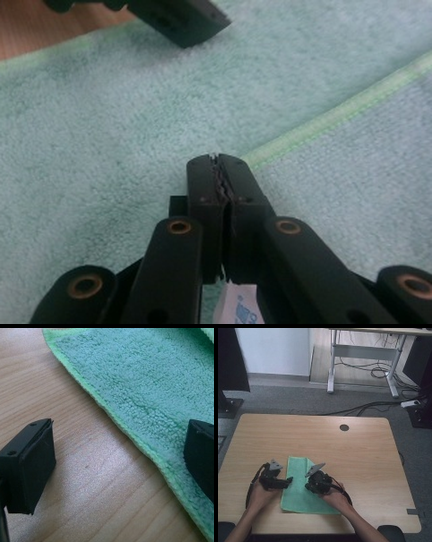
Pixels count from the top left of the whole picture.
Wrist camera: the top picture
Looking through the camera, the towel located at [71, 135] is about 5 in away.
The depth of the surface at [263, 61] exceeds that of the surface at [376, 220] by 2 in.
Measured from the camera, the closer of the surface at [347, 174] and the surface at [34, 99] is the surface at [347, 174].
